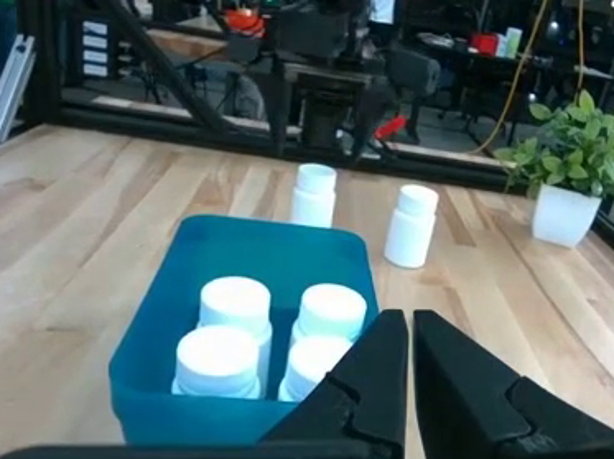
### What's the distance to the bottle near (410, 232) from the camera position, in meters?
It's roughly 0.49 meters from the lens.

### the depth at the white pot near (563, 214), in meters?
Depth: 0.59 meters.

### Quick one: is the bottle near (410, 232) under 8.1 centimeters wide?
Yes

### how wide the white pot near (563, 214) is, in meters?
Roughly 0.06 meters.

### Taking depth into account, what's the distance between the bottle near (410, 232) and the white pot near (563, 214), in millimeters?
That's roughly 207 millimeters.

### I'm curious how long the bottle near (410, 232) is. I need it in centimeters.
Maybe 8 centimeters.

